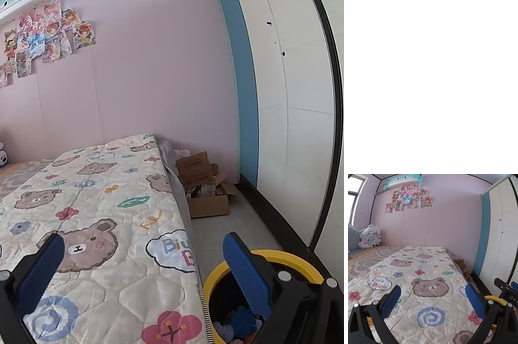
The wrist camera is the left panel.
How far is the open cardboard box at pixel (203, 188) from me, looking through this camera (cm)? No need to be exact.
The depth of the open cardboard box at pixel (203, 188) is 168 cm.
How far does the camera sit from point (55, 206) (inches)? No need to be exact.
The camera sees point (55, 206) at a depth of 25 in.
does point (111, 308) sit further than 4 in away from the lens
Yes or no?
Yes.
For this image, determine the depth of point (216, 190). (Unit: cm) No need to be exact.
Measured from the camera, point (216, 190) is 175 cm away.
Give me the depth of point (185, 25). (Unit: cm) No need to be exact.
Along the camera's viewing axis, point (185, 25) is 137 cm out.
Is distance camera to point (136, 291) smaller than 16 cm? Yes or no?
No.
